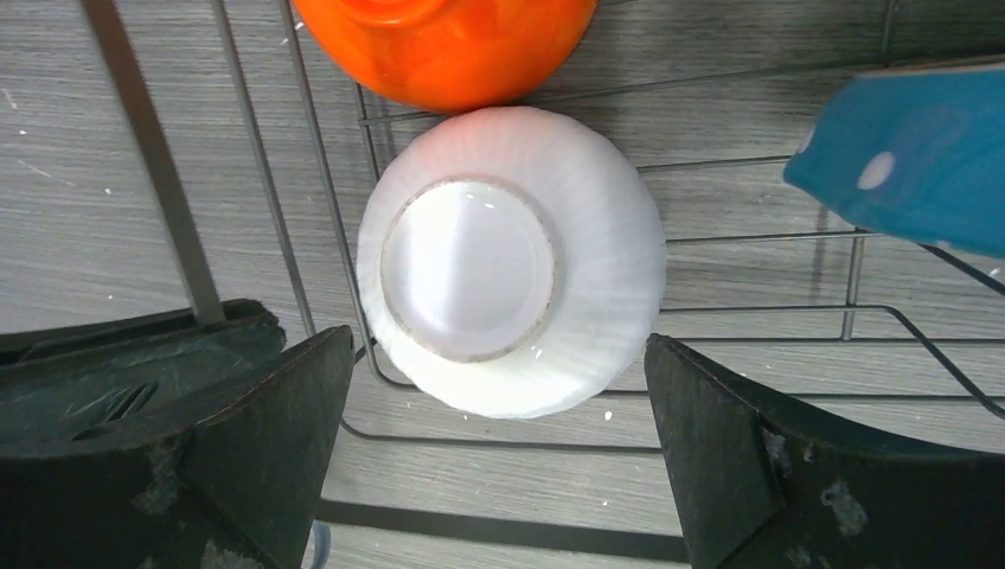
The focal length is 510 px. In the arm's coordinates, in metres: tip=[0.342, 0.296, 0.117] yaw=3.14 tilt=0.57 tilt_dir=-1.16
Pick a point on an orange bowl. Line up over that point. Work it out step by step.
Orange bowl: at (452, 56)
Where the gripper would land: (494, 344)
Gap right in the image ≈ -0.021 m
Gap up in the image ≈ 0.079 m
Image right, in the arm's axes = (cos(yaw), sin(yaw)) = (cos(3.14), sin(3.14)) = (-1.000, 0.002)
Image up, in the arm's axes = (-sin(yaw), cos(yaw)) = (-0.002, -1.000)
Move = gap right * image right + gap up * image up = -0.021 * (-1.000, 0.002) + 0.079 * (-0.002, -1.000) = (0.021, -0.079) m
Goal = tip + move = (0.342, 0.296) + (0.021, -0.079) = (0.363, 0.217) m
Length of the move = sqrt(0.021^2 + (-0.079)^2) = 0.082 m
Lined up already (within 0.02 m)? 0.082 >= 0.02, so no
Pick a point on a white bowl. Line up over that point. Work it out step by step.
White bowl: at (511, 255)
Where the gripper would land: (494, 344)
Gap right in the image ≈ 0.004 m
Gap up in the image ≈ 0.026 m
Image right, in the arm's axes = (cos(yaw), sin(yaw)) = (cos(3.14), sin(3.14)) = (-1.000, 0.002)
Image up, in the arm's axes = (-sin(yaw), cos(yaw)) = (-0.002, -1.000)
Move = gap right * image right + gap up * image up = 0.004 * (-1.000, 0.002) + 0.026 * (-0.002, -1.000) = (-0.004, -0.026) m
Goal = tip + move = (0.342, 0.296) + (-0.004, -0.026) = (0.338, 0.270) m
Length of the move = sqrt((-0.004)^2 + (-0.026)^2) = 0.026 m
Lined up already (within 0.02 m)? 0.026 >= 0.02, so no
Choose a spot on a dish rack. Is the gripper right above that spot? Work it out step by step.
Dish rack: at (486, 530)
Where the gripper would land: (494, 344)
Gap right in the image ≈ -0.037 m
Gap up in the image ≈ -0.191 m
Image right, in the arm's axes = (cos(yaw), sin(yaw)) = (cos(3.14), sin(3.14)) = (-1.000, 0.002)
Image up, in the arm's axes = (-sin(yaw), cos(yaw)) = (-0.002, -1.000)
Move = gap right * image right + gap up * image up = -0.037 * (-1.000, 0.002) + (-0.191) * (-0.002, -1.000) = (0.037, 0.191) m
Goal = tip + move = (0.342, 0.296) + (0.037, 0.191) = (0.379, 0.487) m
Length of the move = sqrt(0.037^2 + 0.191^2) = 0.195 m
Lined up (within 0.02 m)? 0.195 >= 0.02, so no
